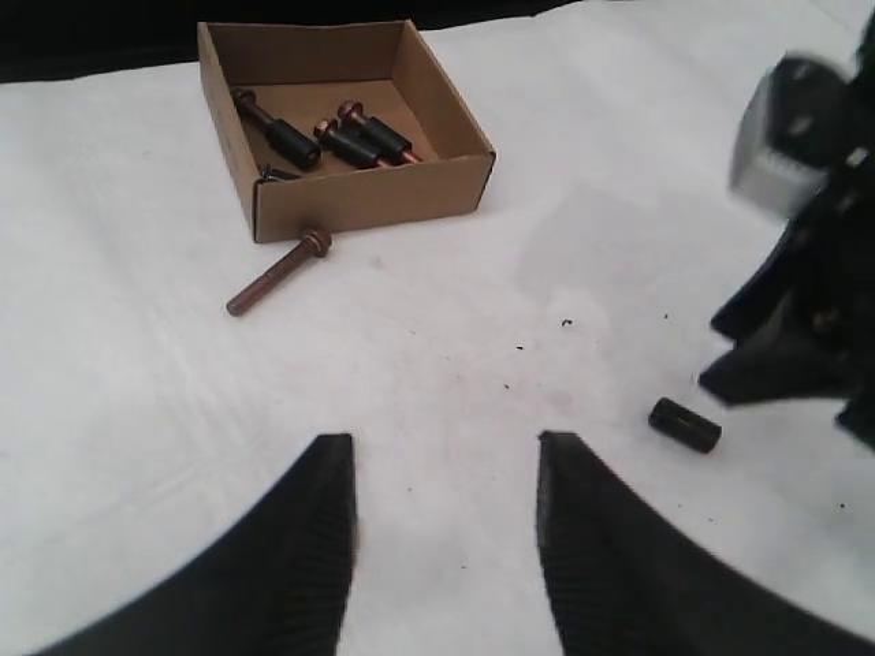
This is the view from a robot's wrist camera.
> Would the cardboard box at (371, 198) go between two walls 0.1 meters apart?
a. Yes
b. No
b. No
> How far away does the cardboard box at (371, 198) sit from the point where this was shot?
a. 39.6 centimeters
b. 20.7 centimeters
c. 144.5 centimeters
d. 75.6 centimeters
a. 39.6 centimeters
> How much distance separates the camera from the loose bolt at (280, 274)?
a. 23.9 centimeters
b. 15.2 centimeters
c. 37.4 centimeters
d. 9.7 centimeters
c. 37.4 centimeters
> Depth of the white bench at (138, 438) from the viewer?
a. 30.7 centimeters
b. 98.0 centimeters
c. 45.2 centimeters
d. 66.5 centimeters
a. 30.7 centimeters
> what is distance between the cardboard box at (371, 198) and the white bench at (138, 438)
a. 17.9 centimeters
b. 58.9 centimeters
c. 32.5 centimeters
a. 17.9 centimeters
